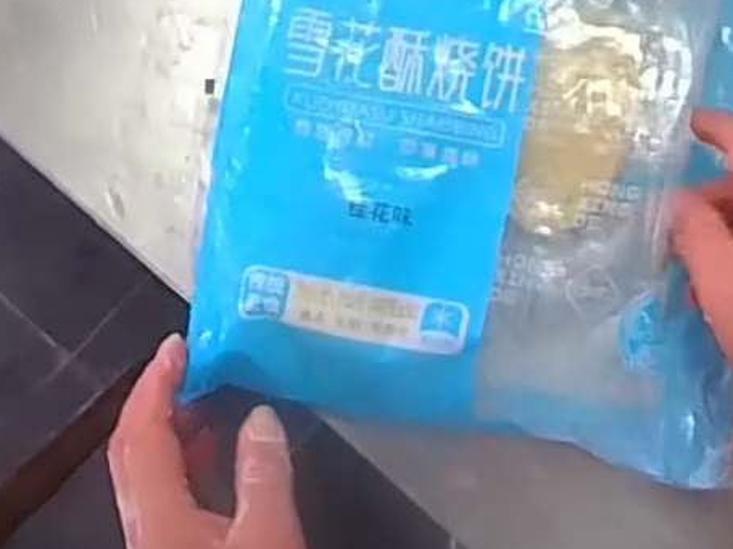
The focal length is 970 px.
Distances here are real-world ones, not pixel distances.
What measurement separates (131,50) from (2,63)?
0.060 meters

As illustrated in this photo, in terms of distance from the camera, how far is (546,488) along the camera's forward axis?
18.44 inches

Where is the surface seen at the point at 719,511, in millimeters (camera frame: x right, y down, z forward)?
(176, 119, 464)

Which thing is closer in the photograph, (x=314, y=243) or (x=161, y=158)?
(x=314, y=243)

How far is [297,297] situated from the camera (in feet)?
1.443

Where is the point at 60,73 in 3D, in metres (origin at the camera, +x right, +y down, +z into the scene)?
(-0.145, -0.099, 0.508)

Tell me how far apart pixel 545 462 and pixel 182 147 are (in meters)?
0.237

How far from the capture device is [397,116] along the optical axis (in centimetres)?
44.6

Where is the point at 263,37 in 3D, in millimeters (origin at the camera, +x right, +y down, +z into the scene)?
(-45, -110, 463)

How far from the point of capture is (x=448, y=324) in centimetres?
43.0

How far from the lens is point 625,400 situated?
44.1 cm

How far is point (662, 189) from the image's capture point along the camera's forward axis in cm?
41.8

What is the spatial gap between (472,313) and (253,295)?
0.097m

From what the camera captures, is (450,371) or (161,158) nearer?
(450,371)

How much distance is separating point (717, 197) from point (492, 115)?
11.1cm

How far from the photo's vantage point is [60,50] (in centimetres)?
50.8

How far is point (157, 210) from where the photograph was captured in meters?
0.501

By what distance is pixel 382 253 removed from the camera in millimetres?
439

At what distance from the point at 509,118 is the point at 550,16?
0.169 ft

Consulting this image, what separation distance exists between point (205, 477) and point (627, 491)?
0.674 feet
